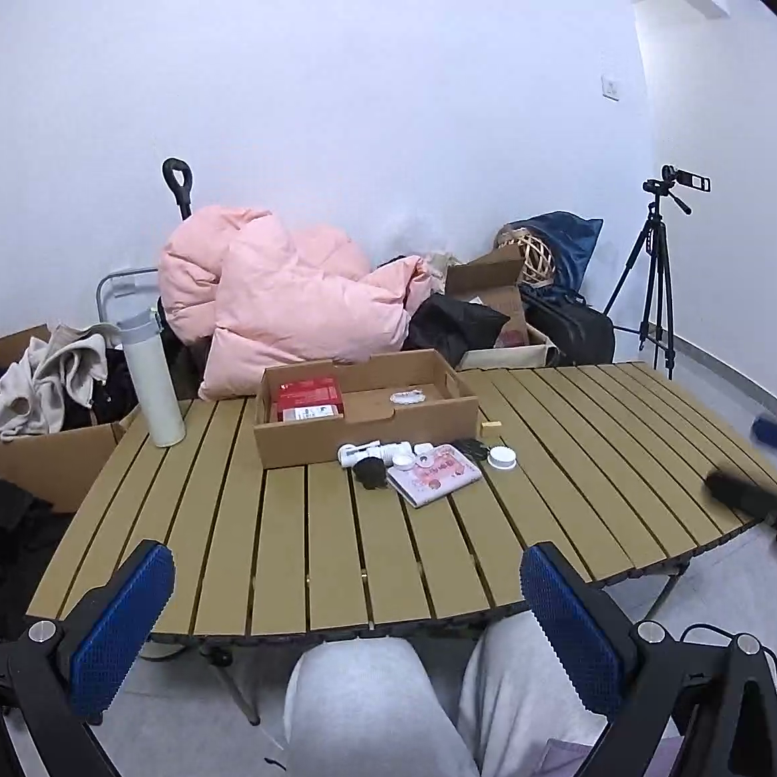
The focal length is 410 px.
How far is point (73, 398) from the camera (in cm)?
70.2
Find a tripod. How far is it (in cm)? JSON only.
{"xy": [656, 267], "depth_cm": 101.0}
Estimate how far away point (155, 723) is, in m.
0.61
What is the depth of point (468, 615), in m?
0.34
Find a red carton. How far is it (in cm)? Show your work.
Pixel: (309, 400)
Edge pixels: (272, 403), (340, 395)
Size in the image = sqrt((340 - 272)^2 + (403 - 395)^2) = 68 px
Physical size: about 10.7 cm
Depth = focal length * physical size / size in the image = 410 * 10.7 / 68 = 64.5 cm
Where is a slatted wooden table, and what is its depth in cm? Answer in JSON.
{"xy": [229, 534], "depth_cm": 45.2}
